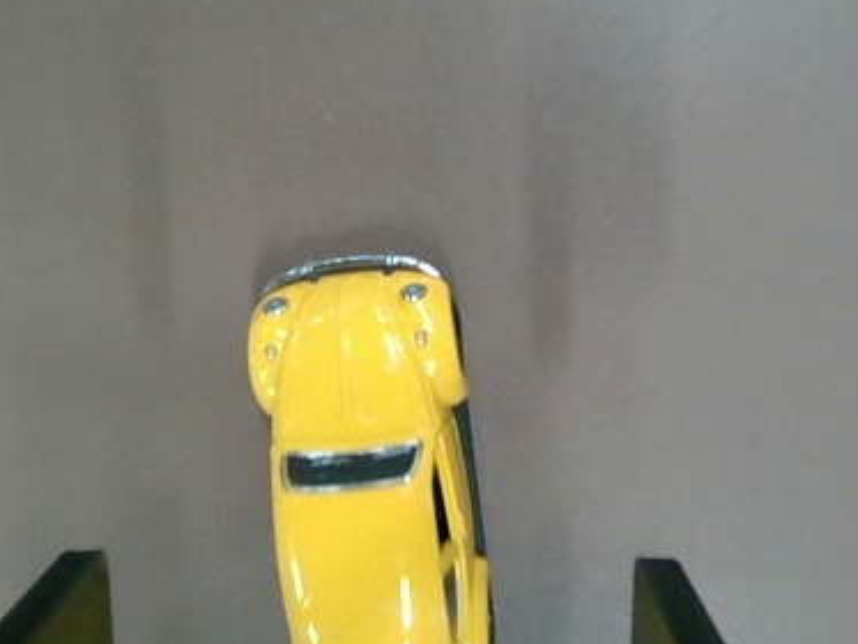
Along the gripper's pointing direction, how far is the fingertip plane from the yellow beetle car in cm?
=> The yellow beetle car: 2.9 centimetres.
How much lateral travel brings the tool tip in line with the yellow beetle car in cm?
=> Around 0.7 centimetres left.
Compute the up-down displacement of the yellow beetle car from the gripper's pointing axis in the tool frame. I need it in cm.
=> Estimate: 3.9 centimetres up.
